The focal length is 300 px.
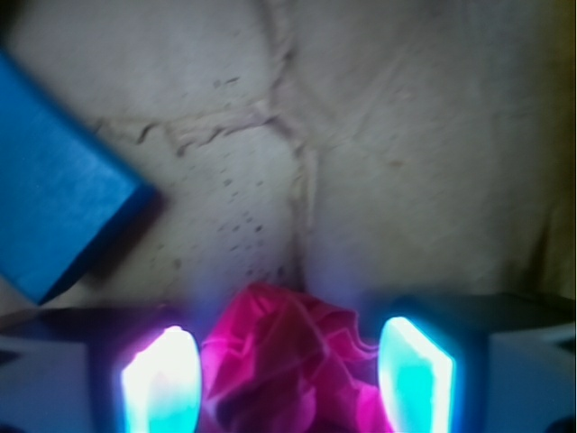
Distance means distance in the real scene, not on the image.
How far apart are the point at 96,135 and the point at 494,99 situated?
98mm

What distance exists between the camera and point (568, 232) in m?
0.072

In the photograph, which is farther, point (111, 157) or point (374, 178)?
point (374, 178)

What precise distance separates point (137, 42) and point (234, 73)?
23mm

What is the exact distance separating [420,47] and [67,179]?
0.273 ft

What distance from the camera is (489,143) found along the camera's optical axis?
0.243ft

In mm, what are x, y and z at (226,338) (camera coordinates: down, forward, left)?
(26, 65, 11)

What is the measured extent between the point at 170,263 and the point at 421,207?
0.208 ft

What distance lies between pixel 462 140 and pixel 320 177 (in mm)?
39

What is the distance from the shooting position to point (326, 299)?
0.073 meters

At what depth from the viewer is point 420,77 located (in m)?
0.071

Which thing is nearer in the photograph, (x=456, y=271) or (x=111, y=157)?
(x=111, y=157)

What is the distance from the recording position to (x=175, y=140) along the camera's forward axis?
0.222ft

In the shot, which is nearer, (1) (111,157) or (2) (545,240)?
(1) (111,157)

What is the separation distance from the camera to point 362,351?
6.9cm

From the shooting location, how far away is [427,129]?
0.074m

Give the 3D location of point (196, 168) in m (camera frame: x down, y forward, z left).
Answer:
(-0.012, 0.069, 0.018)

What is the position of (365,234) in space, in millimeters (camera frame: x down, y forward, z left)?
(3, 74, -23)

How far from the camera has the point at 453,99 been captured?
7.3 cm

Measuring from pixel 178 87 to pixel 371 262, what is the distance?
0.062 metres

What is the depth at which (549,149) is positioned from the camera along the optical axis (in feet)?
0.231
